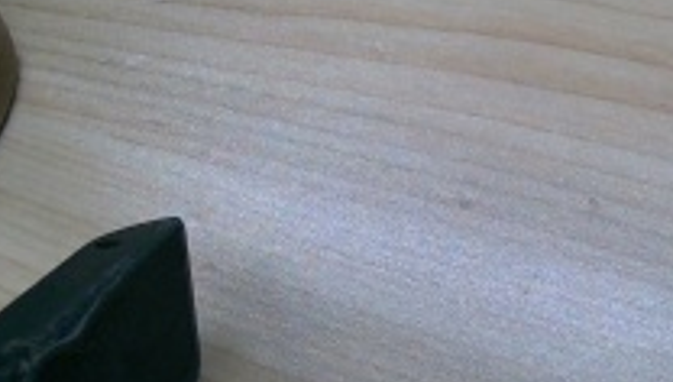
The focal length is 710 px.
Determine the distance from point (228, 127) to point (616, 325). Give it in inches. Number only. 2.8
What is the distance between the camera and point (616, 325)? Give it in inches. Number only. 3.8
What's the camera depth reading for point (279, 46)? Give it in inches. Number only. 5.1
